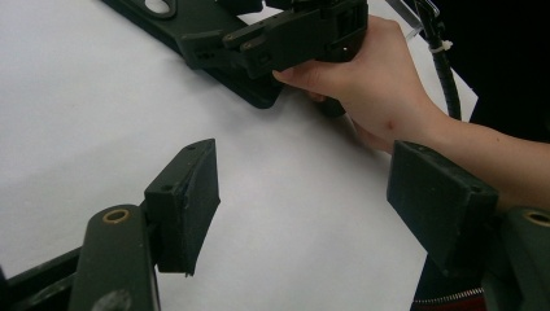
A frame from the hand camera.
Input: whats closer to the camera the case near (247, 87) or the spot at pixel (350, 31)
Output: That would be the spot at pixel (350, 31).
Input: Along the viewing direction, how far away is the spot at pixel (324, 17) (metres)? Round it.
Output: It's 0.17 metres away.
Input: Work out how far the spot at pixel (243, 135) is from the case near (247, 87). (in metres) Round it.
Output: Roughly 0.04 metres.
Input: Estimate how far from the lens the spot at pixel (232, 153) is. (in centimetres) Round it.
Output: Close to 20 centimetres.
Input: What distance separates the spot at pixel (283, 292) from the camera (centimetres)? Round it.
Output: The depth is 17 centimetres.
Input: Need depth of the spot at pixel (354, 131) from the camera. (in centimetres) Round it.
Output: Maybe 28 centimetres.
